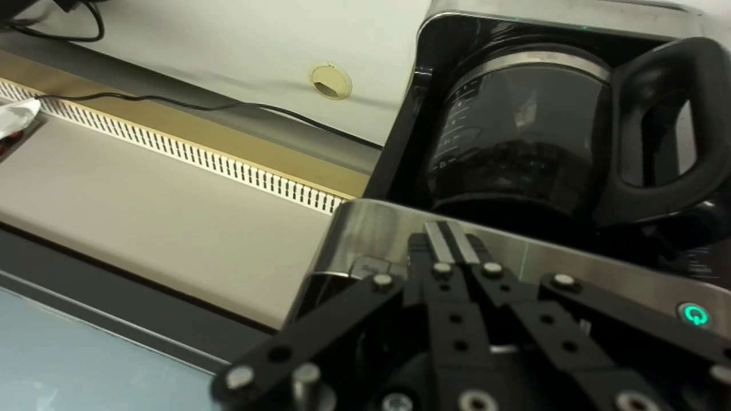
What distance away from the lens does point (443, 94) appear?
0.35m

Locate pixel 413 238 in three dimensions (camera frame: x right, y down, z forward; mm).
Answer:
(20, 13, 173)

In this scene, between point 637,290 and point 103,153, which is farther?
point 103,153

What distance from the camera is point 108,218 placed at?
0.66 meters

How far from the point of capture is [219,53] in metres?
0.70

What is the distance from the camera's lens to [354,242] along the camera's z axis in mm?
202

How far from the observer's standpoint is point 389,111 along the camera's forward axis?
672 mm

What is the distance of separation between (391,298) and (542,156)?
18.0cm

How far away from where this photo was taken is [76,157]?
2.330ft

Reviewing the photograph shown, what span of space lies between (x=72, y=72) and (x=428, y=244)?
2.846 feet

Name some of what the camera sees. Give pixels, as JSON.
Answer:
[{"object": "green-lit power button", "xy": [694, 314]}]

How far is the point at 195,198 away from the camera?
0.69 m

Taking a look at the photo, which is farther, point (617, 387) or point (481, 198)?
point (481, 198)

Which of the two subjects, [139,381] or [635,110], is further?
[139,381]

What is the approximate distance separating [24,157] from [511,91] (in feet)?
2.58

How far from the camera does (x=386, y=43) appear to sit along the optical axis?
58.2cm

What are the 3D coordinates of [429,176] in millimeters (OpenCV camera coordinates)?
(43, -20, 286)

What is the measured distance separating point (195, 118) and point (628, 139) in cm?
65.0
